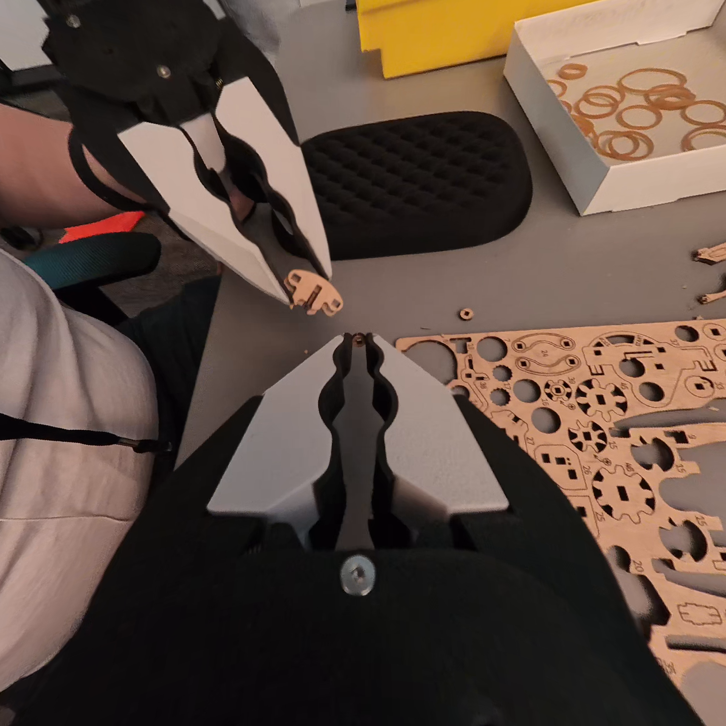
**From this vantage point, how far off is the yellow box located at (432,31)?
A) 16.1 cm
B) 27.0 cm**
B

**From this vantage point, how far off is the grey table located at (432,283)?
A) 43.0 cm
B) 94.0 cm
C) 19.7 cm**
C

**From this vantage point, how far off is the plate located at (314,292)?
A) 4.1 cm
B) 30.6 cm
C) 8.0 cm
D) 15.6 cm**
D

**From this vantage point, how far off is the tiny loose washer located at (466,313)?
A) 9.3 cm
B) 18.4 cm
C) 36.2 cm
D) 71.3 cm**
B

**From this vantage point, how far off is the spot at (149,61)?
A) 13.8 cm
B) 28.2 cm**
A

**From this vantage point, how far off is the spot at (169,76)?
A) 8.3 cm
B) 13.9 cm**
B

